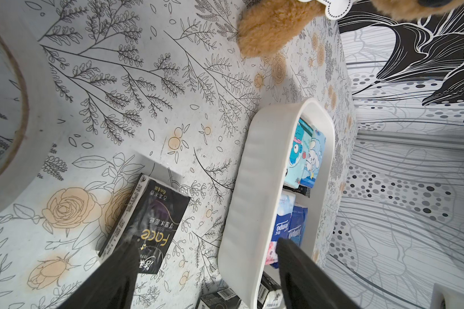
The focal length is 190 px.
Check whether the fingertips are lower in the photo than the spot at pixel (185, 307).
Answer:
No.
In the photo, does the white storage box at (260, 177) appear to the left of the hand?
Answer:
No
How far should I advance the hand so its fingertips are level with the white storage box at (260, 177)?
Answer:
About 0.11 m, forward only.
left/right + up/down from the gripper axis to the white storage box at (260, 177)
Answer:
The gripper should go 0.06 m to the right and 0.04 m down.
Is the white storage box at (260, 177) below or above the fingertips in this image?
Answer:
The white storage box at (260, 177) appears above the fingertips in the image.
